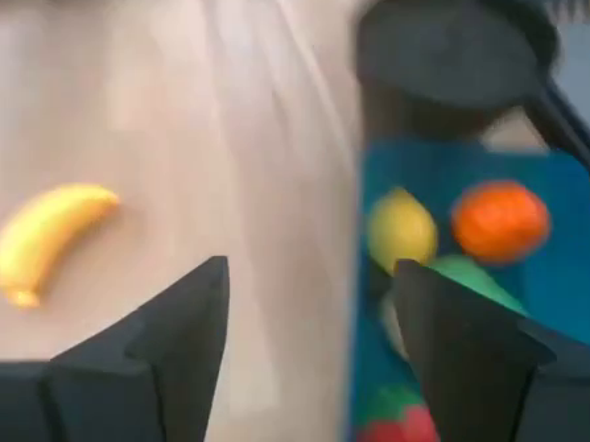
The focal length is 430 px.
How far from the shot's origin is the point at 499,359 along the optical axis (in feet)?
0.222

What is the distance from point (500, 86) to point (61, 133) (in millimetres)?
334

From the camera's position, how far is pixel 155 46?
0.407 meters

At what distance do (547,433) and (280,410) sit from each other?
0.689 ft

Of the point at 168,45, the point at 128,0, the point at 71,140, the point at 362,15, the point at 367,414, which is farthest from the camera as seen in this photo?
the point at 128,0

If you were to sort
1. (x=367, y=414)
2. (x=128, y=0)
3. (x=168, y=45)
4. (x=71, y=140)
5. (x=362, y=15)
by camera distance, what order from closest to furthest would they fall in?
(x=367, y=414)
(x=362, y=15)
(x=71, y=140)
(x=168, y=45)
(x=128, y=0)

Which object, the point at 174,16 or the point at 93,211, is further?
the point at 174,16

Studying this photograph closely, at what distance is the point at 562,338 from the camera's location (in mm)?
70

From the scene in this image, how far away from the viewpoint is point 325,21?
1.386 feet

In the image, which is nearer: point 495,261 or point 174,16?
point 495,261

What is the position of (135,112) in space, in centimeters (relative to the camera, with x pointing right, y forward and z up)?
(-14.0, 36.4, 9.4)

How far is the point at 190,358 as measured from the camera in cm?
7.0

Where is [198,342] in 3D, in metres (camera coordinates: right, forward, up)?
(-0.017, 0.075, -0.022)

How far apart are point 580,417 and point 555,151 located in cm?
33.7

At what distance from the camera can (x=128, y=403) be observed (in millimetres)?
47

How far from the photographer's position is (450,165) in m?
0.273

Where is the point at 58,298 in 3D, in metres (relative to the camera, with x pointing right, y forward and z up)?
(-0.160, 0.280, -0.053)

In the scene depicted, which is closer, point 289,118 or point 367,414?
point 367,414

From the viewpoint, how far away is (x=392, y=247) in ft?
0.849

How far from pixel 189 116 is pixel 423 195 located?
20.3 cm

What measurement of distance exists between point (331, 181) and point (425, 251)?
9.6cm

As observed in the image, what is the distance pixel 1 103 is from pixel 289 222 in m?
0.292

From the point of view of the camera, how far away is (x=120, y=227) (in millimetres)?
307
